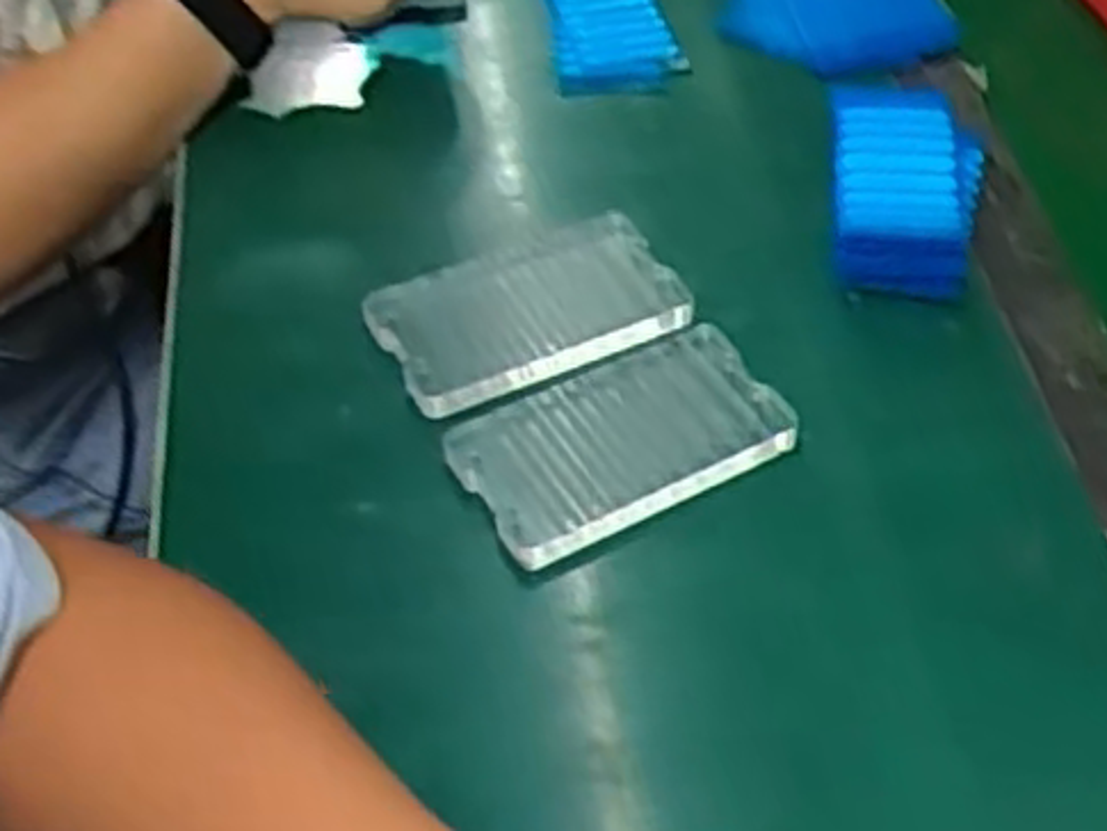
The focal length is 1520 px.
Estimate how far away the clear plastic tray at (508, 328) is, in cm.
62.2
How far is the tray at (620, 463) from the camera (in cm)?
58.2
